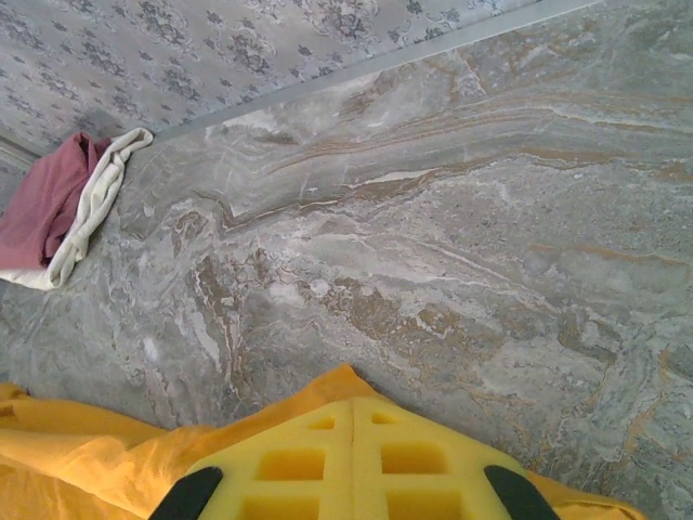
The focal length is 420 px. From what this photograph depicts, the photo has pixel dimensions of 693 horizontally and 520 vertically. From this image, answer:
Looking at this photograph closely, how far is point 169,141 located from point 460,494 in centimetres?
55.1

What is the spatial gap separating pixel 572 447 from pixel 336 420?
14.9 cm

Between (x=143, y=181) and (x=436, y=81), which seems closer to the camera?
(x=436, y=81)

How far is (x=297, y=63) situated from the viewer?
41.7 centimetres

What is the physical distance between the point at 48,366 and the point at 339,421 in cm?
51.9

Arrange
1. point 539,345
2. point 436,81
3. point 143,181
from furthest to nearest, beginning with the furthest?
point 143,181 → point 436,81 → point 539,345

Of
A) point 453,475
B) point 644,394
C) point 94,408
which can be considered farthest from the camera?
point 94,408

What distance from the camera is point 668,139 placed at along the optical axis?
0.681 feet

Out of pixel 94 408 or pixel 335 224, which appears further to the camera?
pixel 94 408

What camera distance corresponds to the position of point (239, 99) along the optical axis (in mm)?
485

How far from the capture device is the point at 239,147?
42.5cm

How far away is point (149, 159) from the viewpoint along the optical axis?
53.2 cm

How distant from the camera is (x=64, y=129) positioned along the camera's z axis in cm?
63.8

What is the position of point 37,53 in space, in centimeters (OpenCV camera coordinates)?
(-35.9, -23.9, 48.4)

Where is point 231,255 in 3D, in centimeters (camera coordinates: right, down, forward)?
(-10.1, -0.5, 36.5)

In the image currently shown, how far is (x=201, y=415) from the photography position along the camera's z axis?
31.0cm

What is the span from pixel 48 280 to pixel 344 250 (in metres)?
0.424

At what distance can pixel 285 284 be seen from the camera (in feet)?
1.032

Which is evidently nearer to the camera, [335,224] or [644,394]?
[644,394]

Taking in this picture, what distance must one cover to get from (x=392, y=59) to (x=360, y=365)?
26.4 cm

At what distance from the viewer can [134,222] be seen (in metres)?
0.488

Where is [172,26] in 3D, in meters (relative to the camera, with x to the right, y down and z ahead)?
(-0.169, -0.226, 0.404)

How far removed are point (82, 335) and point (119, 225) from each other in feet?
0.442
